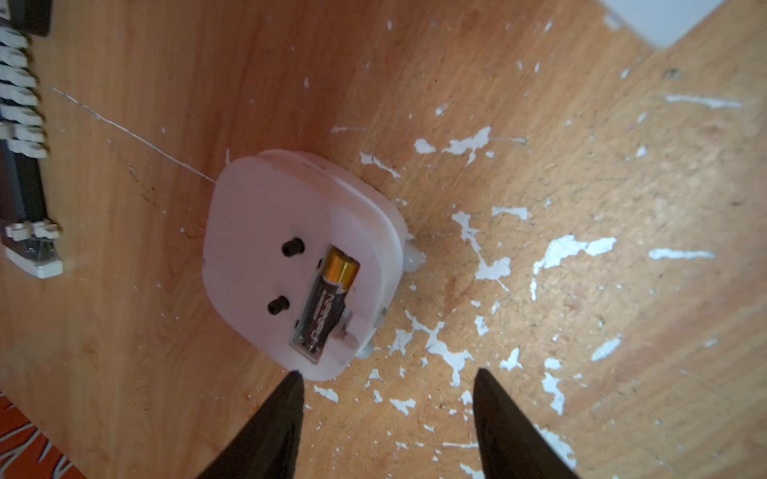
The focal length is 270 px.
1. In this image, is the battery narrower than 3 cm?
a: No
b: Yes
b
